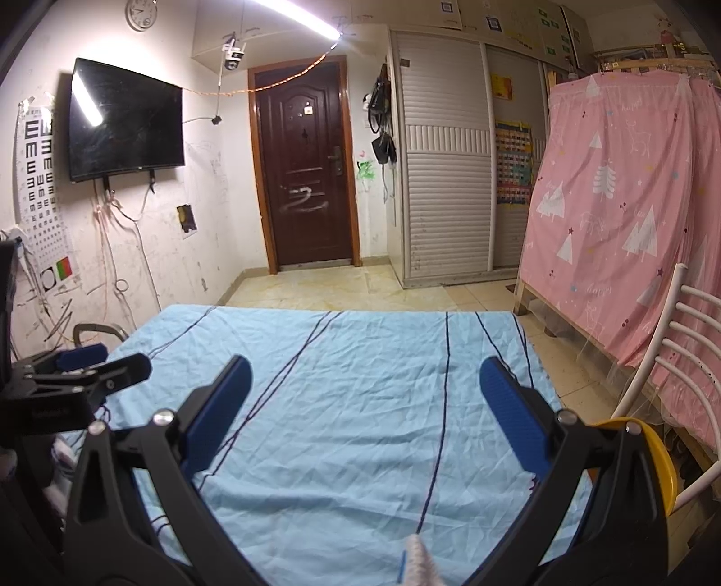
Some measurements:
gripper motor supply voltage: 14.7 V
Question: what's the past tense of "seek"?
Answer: sought

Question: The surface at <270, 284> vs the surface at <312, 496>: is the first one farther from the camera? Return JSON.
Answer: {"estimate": true}

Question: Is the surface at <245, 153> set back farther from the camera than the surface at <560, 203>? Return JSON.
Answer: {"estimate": true}

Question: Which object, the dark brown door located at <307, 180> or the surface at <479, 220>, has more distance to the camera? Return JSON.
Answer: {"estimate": "dark brown door located at <307, 180>"}

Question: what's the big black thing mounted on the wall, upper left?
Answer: a flat-screen TV

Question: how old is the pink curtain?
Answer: can't tell from a photo

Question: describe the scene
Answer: A robot gripper is over a surface covered in light blue cloth, in a room with a dark door, pale cabinets and a pink curtain.

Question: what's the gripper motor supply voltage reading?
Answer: The gripper motor supply reads 14.7 V.

